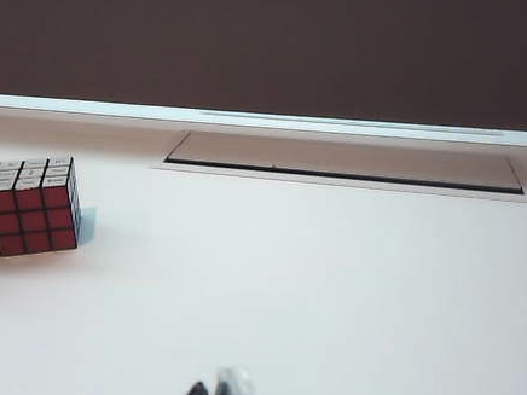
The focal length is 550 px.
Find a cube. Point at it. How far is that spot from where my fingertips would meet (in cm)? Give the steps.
Where the fingertips would meet: at (214, 392), depth ≈ 9.6 cm
Cube: at (32, 192), depth ≈ 41.3 cm
Forward = object depth - fingertip depth = 41.3 - 9.6 = 31.7 cm
Right of the fingertips ≈ -16.6 cm
Down from the fingertips ≈ -2.6 cm
Distance = √(forward² + right² + down²) = √(31.7² + (-16.6)² + (-2.6)²) = 35.9 cm
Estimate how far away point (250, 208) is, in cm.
50.7
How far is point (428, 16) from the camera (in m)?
0.594
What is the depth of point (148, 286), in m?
0.398
